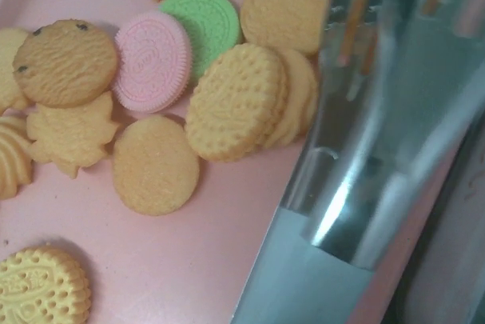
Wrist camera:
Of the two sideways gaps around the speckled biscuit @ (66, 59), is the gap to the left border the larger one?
no
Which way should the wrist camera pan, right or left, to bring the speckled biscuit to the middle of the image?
left
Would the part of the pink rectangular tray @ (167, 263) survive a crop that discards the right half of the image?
yes
